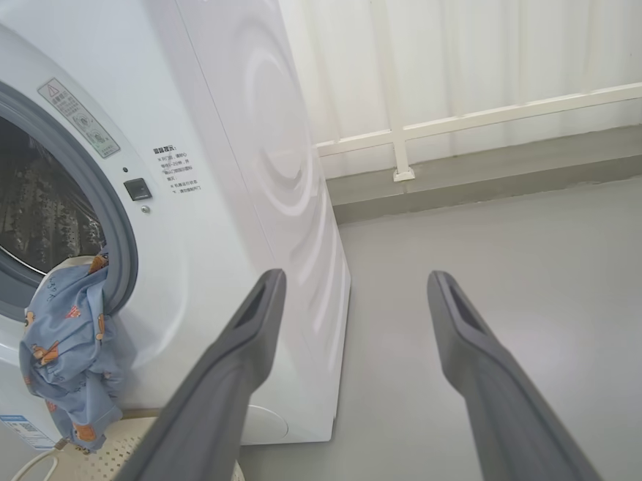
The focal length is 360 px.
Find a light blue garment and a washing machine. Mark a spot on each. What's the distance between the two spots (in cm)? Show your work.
Light blue garment: pixel (71, 371), depth: about 43.2 cm
Washing machine: pixel (94, 128), depth: about 34.1 cm
Gap across the image: about 27.8 cm
Depth gap = 43.2 - 34.1 = 9.1 cm
Straight-line distance = sqrt(gap across the image^2 + depth gap^2) = sqrt(27.8^2 + 9.1^2) = 29.3 cm
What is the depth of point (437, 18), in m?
1.041
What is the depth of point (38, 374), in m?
0.434
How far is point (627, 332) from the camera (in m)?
0.616
